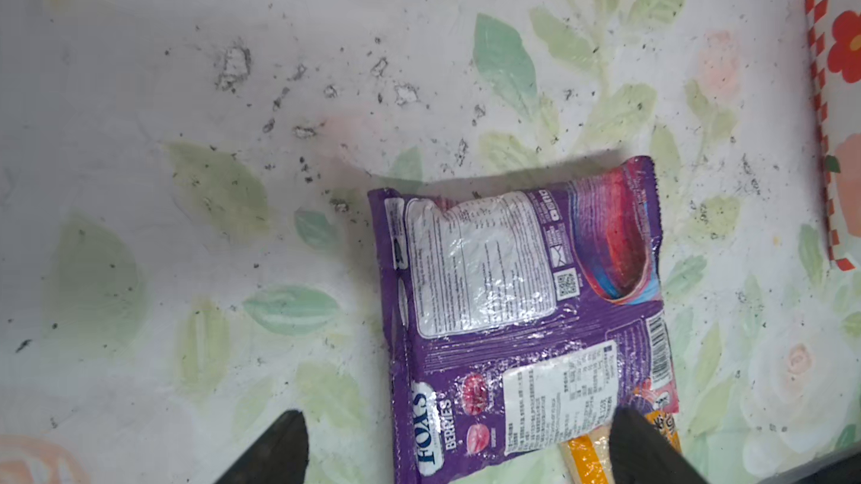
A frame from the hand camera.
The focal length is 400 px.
Prompt: After a quarter turn clockwise of the image, which of the magenta pouch or the red-yellow packet seen at (585, 451) lies closer to the left edge?
Response: the red-yellow packet

Prompt: If the picture were flipped upside down, would the magenta pouch be above the red-yellow packet seen at (585, 451)?
Response: no

